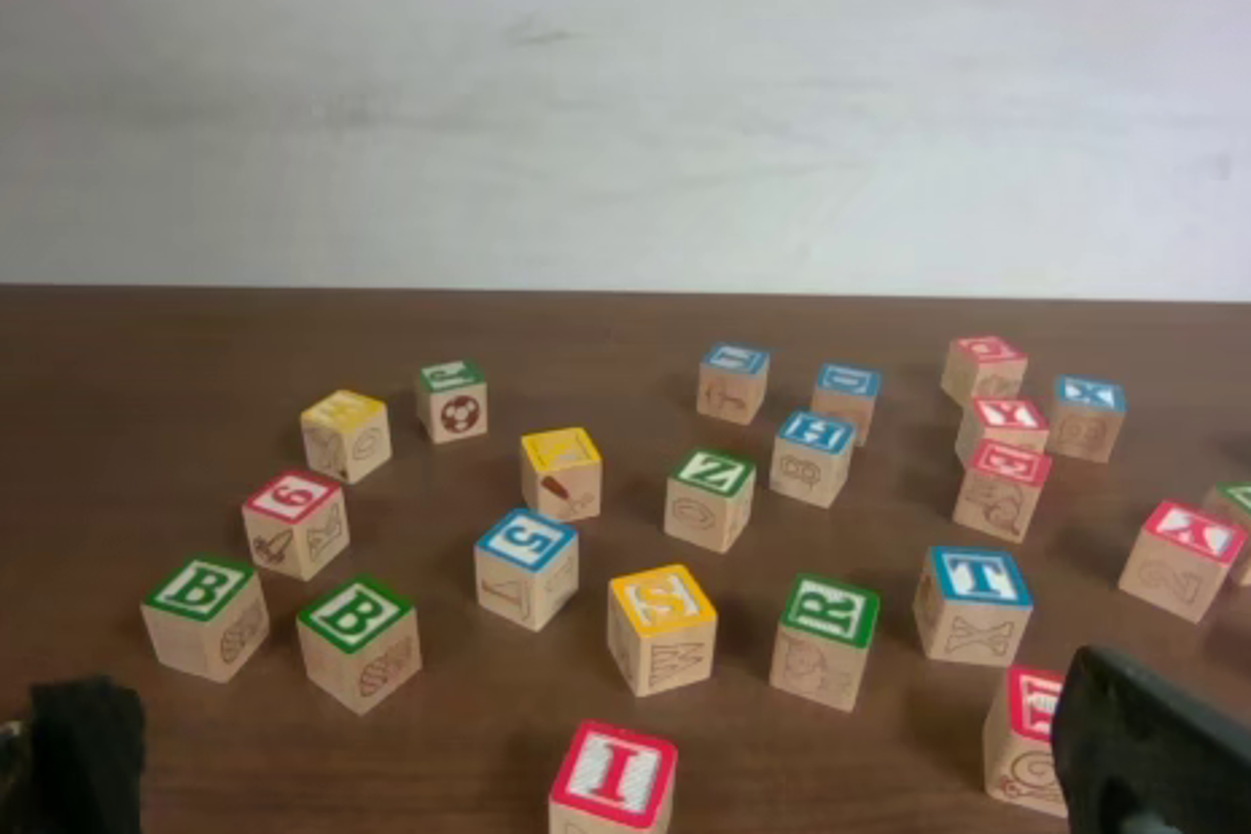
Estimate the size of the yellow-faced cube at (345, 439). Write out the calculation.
True span: about 4.5 cm
Edges: (345, 391), (345, 480)
Apparent span = 480 - 391 = 89 px
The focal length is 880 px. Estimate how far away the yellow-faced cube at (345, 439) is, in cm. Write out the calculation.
Depth = focal length * true span / apparent span = 880 * 4.5 / 89 = 44.5 cm
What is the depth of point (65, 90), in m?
0.573
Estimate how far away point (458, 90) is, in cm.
56.4
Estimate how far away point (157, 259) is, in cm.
63.4
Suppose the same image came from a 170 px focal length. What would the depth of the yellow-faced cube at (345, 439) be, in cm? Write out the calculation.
Depth = focal length * true span / apparent span = 170 * 4.5 / 89 = 8.6 cm
